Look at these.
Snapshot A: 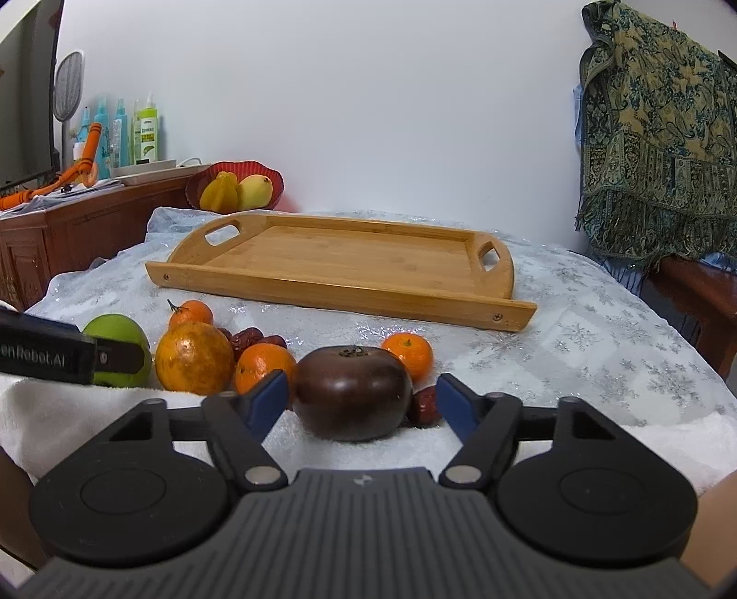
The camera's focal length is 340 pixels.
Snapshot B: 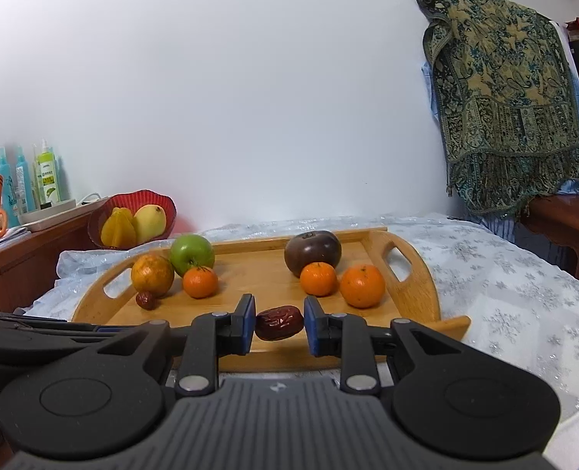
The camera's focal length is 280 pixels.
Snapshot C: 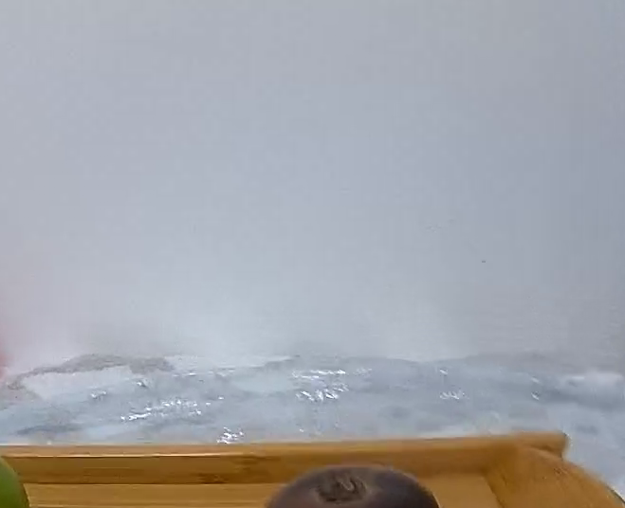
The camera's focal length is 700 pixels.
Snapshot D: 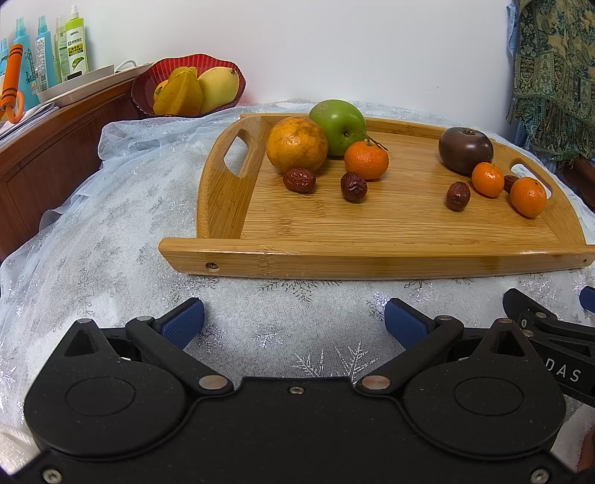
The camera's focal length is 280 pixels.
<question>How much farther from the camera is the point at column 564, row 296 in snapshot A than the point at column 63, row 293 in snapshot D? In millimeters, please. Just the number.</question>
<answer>192</answer>
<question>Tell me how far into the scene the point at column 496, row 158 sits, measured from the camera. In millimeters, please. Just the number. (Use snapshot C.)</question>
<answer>636</answer>
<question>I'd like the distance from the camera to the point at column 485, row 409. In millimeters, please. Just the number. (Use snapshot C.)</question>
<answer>453</answer>
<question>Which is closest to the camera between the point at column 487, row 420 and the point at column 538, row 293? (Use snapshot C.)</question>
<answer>point at column 487, row 420</answer>
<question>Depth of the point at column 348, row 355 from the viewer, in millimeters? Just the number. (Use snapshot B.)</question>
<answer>72</answer>
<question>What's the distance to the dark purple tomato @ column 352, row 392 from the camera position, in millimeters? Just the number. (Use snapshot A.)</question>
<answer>158</answer>
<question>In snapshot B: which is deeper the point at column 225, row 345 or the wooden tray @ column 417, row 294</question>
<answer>wooden tray @ column 417, row 294</answer>
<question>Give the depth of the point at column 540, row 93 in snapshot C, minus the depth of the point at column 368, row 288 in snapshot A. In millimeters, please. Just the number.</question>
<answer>349</answer>
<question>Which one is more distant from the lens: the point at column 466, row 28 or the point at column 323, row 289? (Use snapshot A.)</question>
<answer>point at column 466, row 28</answer>
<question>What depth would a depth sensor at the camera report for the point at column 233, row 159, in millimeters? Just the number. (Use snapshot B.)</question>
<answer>709</answer>
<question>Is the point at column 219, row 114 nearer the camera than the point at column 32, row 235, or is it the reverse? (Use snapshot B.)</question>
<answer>point at column 32, row 235</answer>
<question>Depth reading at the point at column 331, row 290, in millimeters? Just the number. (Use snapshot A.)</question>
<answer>287</answer>
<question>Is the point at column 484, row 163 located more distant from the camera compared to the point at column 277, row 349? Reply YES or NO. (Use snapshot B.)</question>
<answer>YES.</answer>
